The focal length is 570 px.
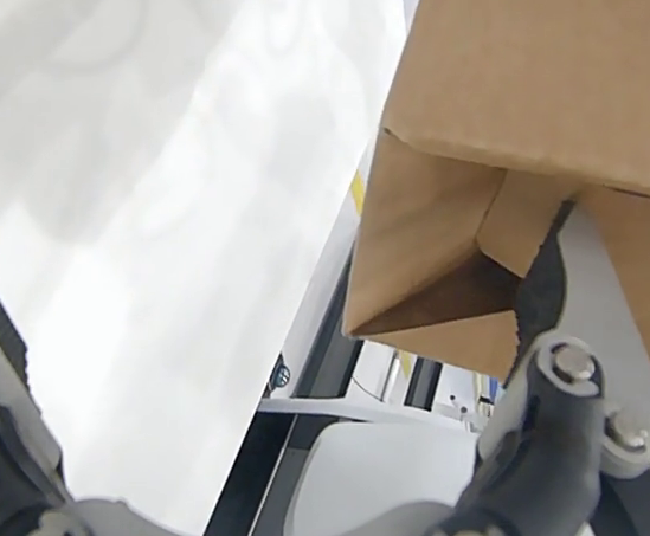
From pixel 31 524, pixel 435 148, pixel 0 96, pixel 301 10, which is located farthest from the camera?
pixel 301 10

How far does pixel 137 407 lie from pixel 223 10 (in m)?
0.22

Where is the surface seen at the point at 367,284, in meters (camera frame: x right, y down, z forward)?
(0.011, 0.004, 0.147)

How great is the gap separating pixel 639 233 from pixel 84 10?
208 millimetres

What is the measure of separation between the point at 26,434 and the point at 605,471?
0.08m

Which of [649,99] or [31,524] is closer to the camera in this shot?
[31,524]

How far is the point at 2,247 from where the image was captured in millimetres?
200

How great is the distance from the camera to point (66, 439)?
0.847 feet

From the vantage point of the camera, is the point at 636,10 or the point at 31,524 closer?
the point at 31,524

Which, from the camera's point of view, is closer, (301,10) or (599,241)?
(599,241)

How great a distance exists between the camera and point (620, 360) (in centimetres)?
9.7

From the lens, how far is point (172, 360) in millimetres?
329

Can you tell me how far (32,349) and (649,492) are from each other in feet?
0.71

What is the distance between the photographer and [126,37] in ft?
0.77

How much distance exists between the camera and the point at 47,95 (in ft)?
0.66

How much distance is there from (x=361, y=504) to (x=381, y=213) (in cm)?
50.5

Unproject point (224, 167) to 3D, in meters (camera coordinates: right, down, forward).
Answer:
(-0.061, -0.061, 0.339)

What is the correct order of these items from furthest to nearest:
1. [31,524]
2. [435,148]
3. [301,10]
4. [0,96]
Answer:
[301,10]
[0,96]
[435,148]
[31,524]

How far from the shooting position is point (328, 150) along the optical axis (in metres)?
0.50

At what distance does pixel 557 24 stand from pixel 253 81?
0.27m

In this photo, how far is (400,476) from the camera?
22.53 inches

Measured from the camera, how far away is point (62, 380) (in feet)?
0.81

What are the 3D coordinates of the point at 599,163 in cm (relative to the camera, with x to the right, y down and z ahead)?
(4.3, -1.6, 9.1)
